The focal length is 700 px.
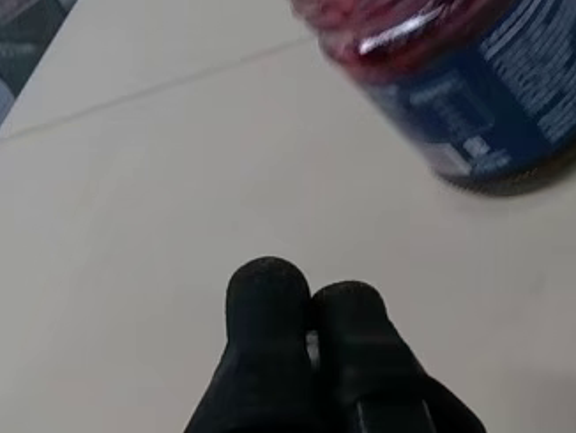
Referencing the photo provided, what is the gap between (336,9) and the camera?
161 millimetres

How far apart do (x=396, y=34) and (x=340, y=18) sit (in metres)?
0.013

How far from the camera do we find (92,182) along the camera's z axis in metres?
0.420

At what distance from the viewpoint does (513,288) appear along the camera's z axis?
0.179 meters

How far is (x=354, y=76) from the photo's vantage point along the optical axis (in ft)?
0.588

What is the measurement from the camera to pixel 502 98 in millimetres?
168

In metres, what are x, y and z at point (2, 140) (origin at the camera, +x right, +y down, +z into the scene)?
(-0.268, -0.071, 0.643)

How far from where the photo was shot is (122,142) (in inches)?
16.74

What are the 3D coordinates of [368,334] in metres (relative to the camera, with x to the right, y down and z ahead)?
(0.009, 0.014, 0.082)

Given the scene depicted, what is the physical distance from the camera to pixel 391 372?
0.241 feet

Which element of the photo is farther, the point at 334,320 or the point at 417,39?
the point at 417,39

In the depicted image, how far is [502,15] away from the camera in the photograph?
0.515ft

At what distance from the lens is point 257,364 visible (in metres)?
0.075

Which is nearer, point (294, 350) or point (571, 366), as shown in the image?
point (294, 350)

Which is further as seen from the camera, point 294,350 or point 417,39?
point 417,39

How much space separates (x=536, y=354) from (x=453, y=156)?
0.054 metres

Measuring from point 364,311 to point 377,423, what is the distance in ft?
0.073

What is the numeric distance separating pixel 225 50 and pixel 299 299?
1.062 ft

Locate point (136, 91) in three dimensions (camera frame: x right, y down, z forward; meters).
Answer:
(-0.099, -0.081, 0.456)

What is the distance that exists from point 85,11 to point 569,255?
0.609m

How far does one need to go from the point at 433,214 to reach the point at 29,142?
0.453 m
